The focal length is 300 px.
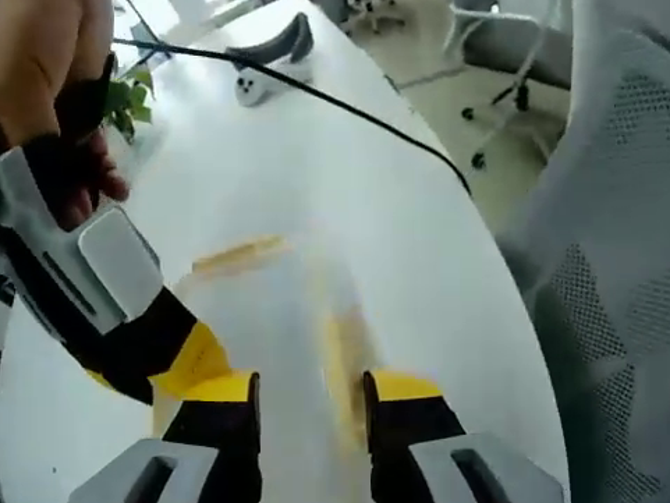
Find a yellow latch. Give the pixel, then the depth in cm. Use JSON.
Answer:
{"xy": [237, 257], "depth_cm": 26.8}

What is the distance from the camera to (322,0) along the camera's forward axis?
6.336ft

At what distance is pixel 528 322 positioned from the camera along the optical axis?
0.531 feet

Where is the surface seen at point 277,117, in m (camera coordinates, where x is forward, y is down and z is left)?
(0.377, -0.186, 0.078)

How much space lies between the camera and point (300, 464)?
160mm

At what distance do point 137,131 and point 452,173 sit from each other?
79.5 cm

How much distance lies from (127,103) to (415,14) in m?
2.994

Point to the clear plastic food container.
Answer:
[277, 374]

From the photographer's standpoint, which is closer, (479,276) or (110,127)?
(479,276)

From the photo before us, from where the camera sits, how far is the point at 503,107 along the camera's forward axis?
47.74 inches

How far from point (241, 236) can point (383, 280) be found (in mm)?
148

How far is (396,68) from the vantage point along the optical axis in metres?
1.694

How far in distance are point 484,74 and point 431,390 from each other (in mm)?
1946

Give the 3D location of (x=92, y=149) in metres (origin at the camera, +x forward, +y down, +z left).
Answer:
(0.108, -0.051, 0.125)

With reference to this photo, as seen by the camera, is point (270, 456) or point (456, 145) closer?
point (270, 456)

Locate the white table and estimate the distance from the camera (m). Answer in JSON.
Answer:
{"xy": [318, 165], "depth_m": 0.298}

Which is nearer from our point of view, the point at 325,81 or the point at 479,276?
the point at 479,276

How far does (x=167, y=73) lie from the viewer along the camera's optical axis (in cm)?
95.7

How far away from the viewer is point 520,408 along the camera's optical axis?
0.137 m

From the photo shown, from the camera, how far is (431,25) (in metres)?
1.956
